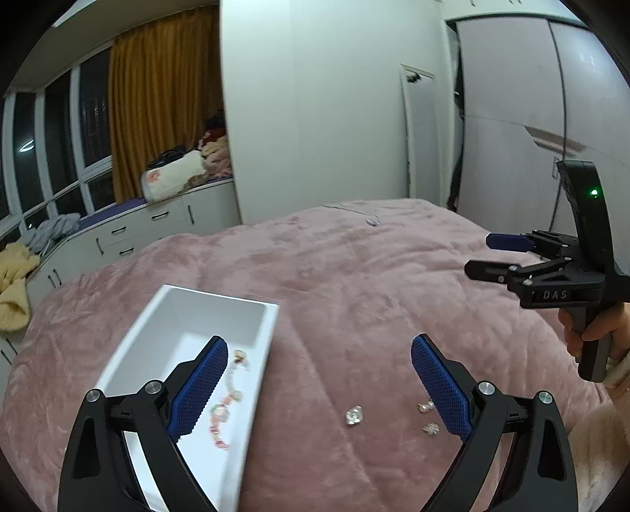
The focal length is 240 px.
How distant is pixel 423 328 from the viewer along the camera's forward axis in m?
0.398

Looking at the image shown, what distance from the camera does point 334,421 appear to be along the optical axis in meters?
0.270

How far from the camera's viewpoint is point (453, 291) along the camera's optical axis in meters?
0.465

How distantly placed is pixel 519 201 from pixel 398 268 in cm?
148.2

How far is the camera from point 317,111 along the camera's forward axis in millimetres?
1154

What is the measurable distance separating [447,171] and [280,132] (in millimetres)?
1428

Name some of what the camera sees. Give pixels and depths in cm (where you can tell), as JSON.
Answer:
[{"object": "white open box", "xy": [221, 315], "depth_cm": 33.6}, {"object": "pink bedspread", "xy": [354, 276], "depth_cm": 53.8}, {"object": "small flower stud", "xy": [430, 428], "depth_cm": 24.6}, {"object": "colourful bead bracelet", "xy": [226, 402]}]

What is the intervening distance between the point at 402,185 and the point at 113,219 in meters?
2.110

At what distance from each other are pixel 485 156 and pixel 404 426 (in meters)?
1.977

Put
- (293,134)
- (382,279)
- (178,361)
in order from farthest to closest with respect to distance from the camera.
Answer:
(293,134), (382,279), (178,361)

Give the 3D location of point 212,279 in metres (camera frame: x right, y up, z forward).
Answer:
(-0.242, -0.018, 0.522)

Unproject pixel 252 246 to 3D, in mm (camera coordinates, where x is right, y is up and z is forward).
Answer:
(-181, 71, 664)

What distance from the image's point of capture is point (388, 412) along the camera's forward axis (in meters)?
0.275

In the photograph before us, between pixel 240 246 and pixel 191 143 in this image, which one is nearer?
pixel 240 246

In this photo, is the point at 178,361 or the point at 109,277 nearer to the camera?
the point at 178,361

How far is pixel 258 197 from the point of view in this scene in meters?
1.261

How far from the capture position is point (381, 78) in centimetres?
118.7

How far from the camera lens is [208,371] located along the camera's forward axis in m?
0.090
